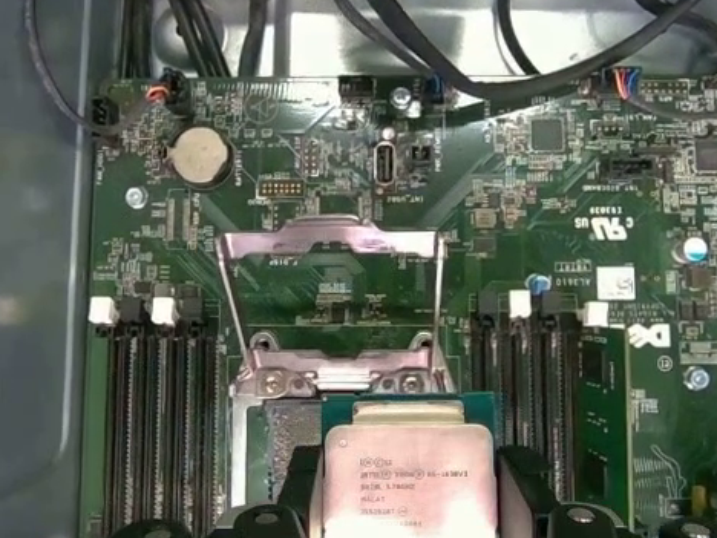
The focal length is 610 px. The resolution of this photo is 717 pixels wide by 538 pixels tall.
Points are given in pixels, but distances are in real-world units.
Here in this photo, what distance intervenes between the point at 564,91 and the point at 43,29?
17.6 cm

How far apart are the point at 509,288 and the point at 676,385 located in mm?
65

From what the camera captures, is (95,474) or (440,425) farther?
(95,474)

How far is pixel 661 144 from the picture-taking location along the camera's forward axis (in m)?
0.21

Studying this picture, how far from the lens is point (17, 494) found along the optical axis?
18.3 cm

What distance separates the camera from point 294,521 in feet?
0.37

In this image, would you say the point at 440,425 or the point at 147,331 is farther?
the point at 147,331

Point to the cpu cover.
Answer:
(330, 239)

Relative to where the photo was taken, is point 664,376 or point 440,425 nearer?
point 440,425

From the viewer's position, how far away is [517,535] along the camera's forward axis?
0.13 meters

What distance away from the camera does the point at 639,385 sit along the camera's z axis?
207 mm

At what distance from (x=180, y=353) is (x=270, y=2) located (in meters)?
0.14

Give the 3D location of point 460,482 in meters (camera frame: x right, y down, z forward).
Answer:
(0.025, 0.052, 0.151)

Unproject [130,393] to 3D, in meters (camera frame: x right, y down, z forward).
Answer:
(-0.078, 0.042, 0.212)

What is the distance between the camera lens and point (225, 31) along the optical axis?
23.7 centimetres

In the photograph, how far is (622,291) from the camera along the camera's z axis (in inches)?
8.20

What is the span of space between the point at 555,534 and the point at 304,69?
18.5 cm

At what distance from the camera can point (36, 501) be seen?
19.1 centimetres
